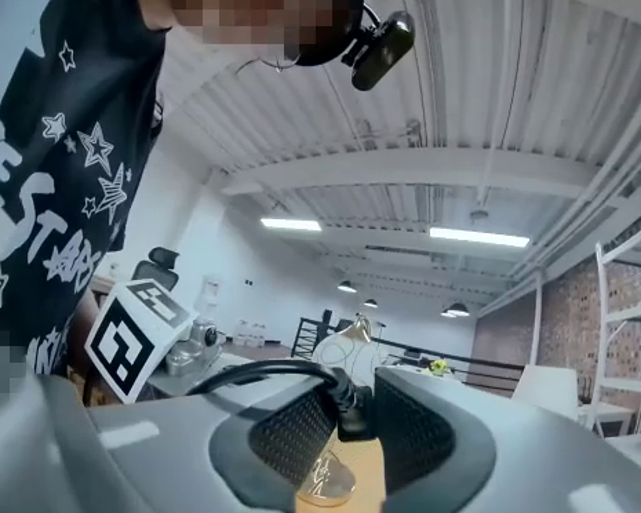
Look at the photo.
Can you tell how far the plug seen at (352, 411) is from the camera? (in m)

around 0.090 metres

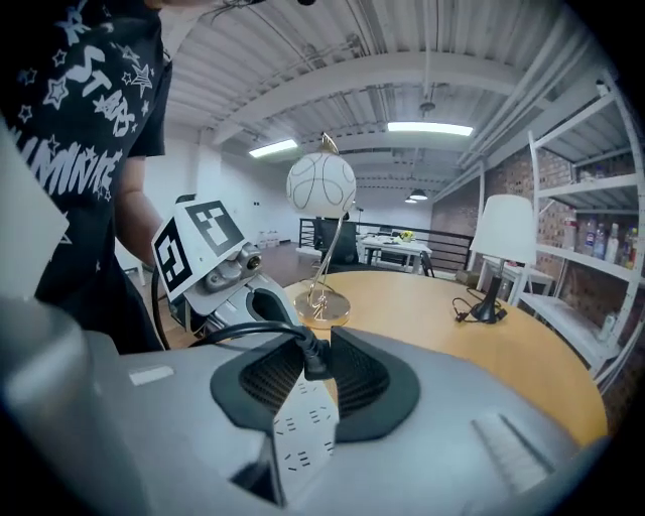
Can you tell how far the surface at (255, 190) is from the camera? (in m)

around 3.970 metres

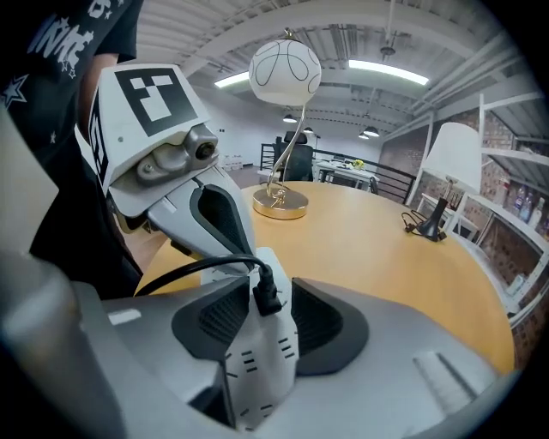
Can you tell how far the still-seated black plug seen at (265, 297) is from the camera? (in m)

around 0.089 metres

